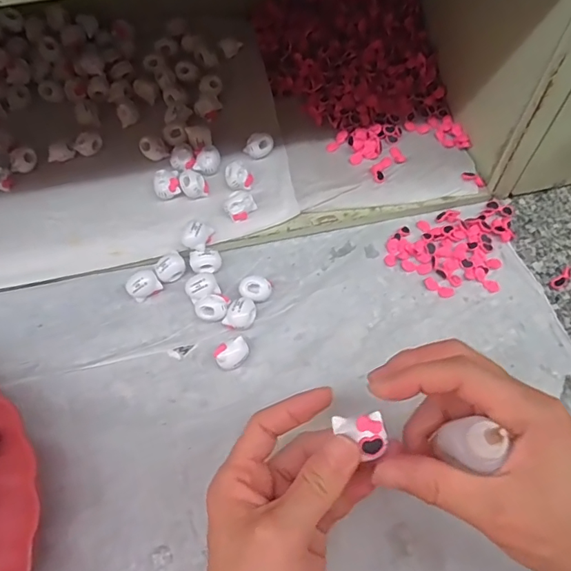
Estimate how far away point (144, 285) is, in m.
0.380
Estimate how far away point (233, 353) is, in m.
0.348
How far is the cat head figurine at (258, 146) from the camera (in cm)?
43.3
